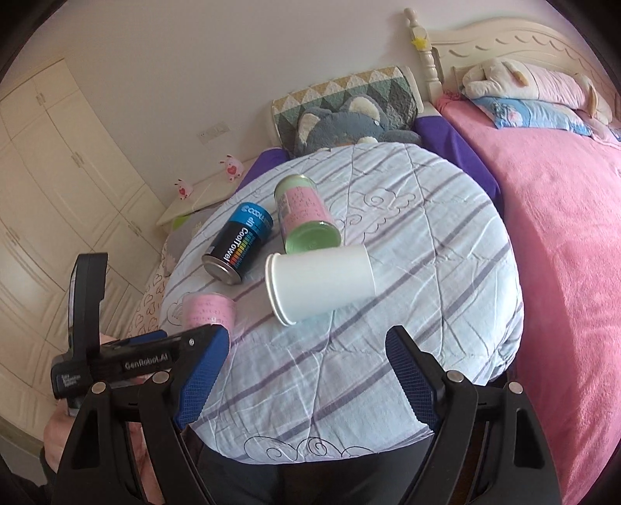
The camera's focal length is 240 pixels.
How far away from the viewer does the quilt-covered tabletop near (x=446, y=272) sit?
about 21.3 centimetres

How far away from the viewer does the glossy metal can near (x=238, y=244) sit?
about 31.0 centimetres

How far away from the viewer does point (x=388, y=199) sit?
about 31.7 centimetres

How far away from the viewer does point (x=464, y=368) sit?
about 15.6 centimetres

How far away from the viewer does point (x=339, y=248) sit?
about 22.0 centimetres

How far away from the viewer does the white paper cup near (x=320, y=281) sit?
about 20.6 centimetres

